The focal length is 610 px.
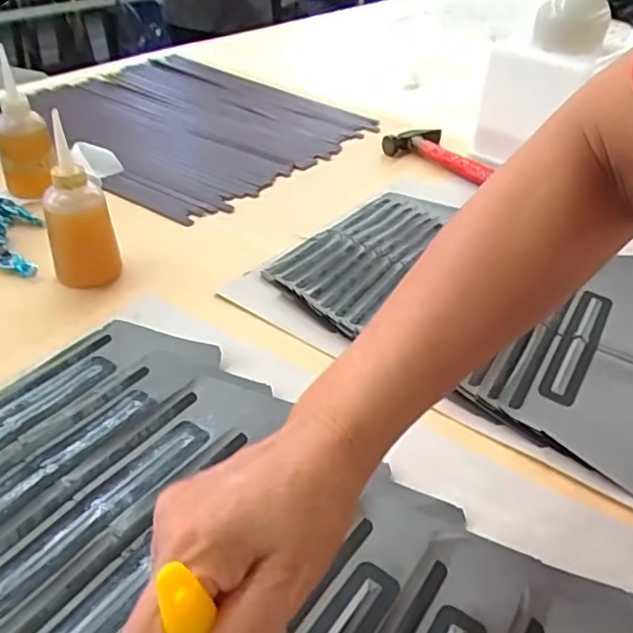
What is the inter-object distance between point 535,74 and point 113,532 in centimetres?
68.2

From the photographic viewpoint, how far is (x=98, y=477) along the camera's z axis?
42.4 centimetres

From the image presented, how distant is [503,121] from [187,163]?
420mm

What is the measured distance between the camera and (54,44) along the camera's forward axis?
2.474 metres

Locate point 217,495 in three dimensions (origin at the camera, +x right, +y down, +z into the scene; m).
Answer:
(-0.040, 0.072, 0.245)

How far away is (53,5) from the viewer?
2261mm

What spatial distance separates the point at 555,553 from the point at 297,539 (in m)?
0.228

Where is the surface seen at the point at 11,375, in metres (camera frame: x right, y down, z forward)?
(-0.254, 0.049, 0.509)

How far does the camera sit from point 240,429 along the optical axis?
467 mm

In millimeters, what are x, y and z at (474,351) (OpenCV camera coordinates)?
(79, 17, 306)

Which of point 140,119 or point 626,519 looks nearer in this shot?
point 626,519

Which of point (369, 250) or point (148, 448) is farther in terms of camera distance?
point (369, 250)

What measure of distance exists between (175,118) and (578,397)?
0.726m

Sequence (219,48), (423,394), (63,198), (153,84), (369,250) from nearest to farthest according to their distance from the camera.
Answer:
(423,394), (63,198), (369,250), (153,84), (219,48)

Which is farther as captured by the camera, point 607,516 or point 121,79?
point 121,79

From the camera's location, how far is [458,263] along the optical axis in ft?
1.000

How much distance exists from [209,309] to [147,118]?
49.4 cm

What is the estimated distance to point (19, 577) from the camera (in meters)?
0.365

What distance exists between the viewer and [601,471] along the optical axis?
444 millimetres

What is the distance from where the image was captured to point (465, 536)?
1.314ft

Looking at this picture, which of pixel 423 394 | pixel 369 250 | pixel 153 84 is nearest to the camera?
pixel 423 394

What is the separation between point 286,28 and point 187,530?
1.387 m

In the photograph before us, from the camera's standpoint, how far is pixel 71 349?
1.730ft
